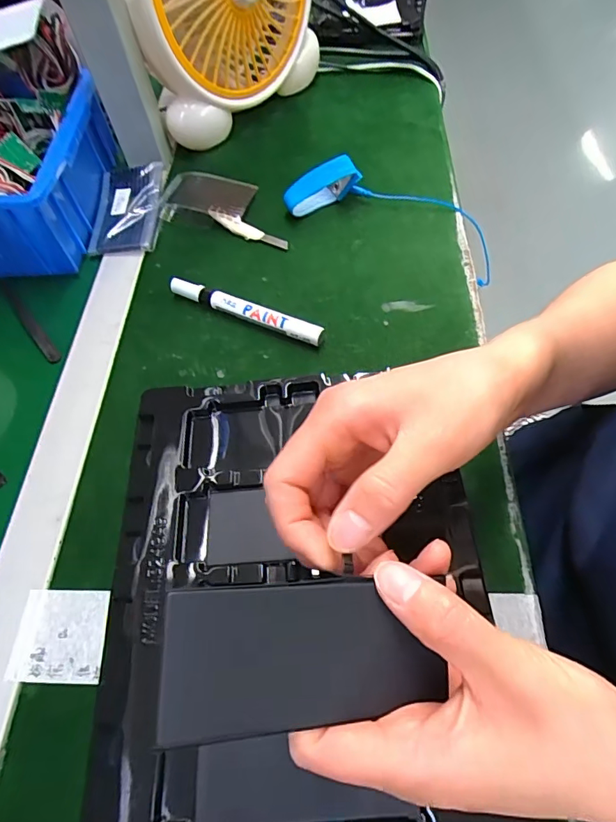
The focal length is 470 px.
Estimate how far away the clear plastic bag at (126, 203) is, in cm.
46.1
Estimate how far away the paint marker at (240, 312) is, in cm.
39.1
